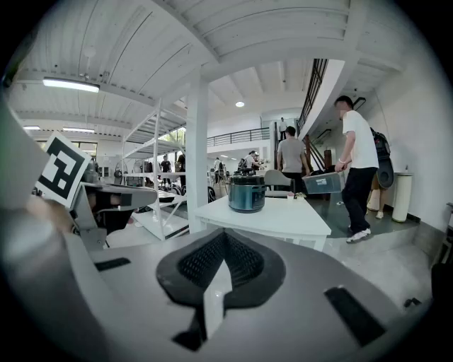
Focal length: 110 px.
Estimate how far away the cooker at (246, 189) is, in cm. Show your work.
Physical size ≈ 22.6 cm
Edges: (245, 212), (248, 175)
Size in pixels = sqrt((248 - 245)^2 + (212 - 175)^2) = 37 px
Depth = focal length * physical size / size in pixels = 110 * 22.6 / 37 = 67.2 cm
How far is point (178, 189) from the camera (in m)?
2.257
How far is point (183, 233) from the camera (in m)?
1.525
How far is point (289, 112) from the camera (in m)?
5.376
